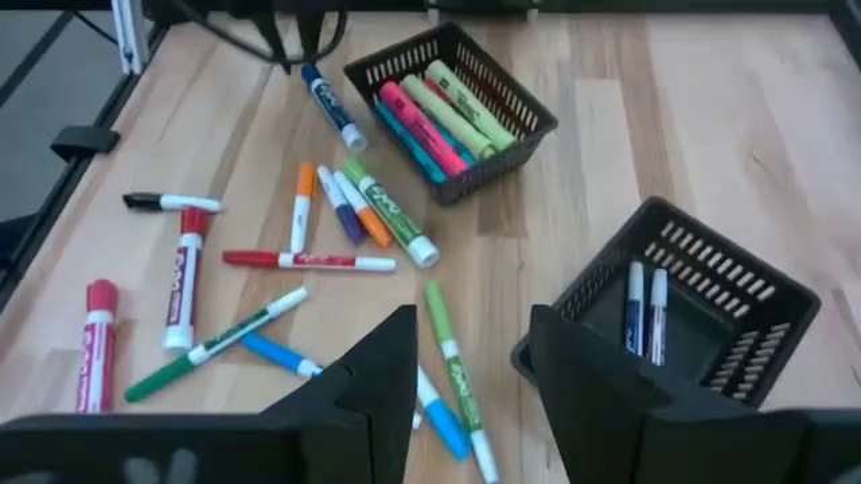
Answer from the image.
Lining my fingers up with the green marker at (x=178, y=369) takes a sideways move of 19 cm left.
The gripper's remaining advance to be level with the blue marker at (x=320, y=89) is 34 cm.
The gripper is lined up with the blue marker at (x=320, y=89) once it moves 12 cm left and 5 cm up.
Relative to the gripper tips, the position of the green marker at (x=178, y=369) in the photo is lower.
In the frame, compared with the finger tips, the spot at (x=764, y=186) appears higher.
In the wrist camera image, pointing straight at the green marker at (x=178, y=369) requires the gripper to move down.
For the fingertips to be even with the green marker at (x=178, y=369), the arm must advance 15 cm.
